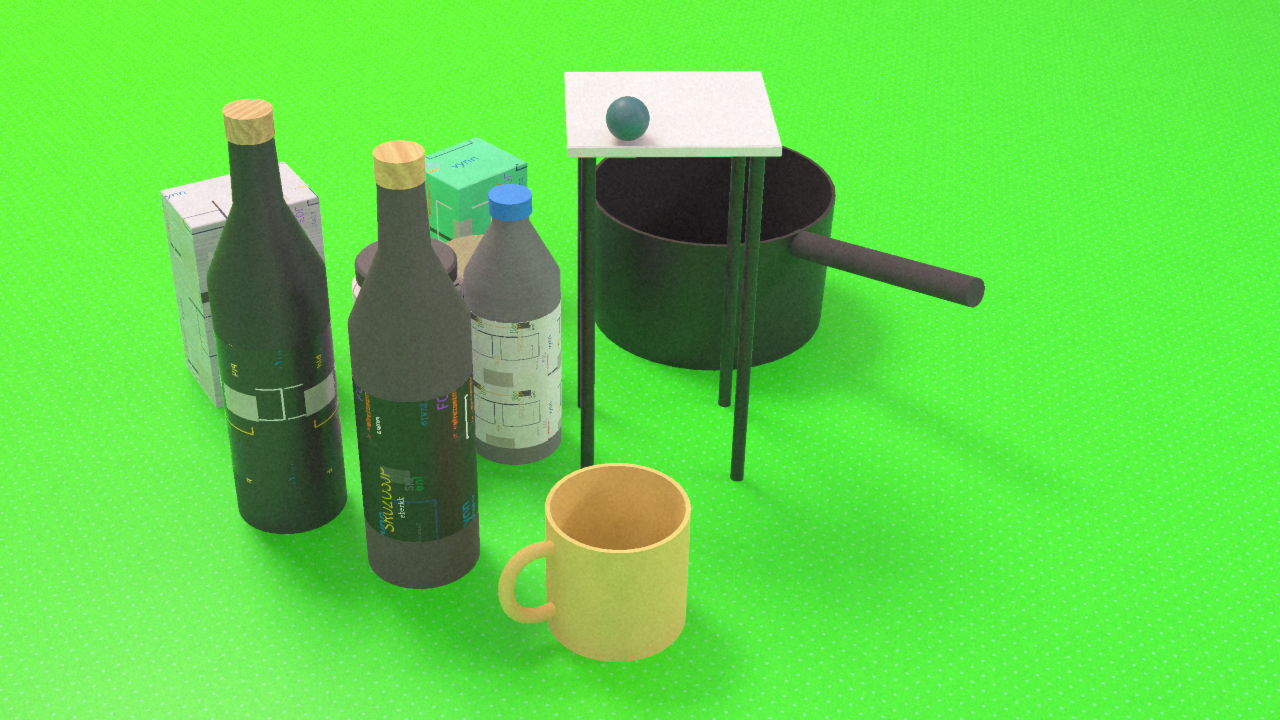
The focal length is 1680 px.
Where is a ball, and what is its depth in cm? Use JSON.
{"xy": [627, 118], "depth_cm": 104.5}
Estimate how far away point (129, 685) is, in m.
1.03
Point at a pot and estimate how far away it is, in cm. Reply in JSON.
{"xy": [687, 280], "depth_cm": 129.2}
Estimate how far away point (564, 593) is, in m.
1.04
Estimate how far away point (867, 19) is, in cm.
197.6
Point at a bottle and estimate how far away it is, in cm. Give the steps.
Position in the image: (413, 392)
Endpoints: (351, 368), (472, 361)
Span in pixels = sqrt((472 - 351)^2 + (368 - 361)^2) = 121 px
True span ≈ 7.4 cm
Depth = focal length * true span / span in pixels = 1680 * 7.4 / 121 = 102.7 cm
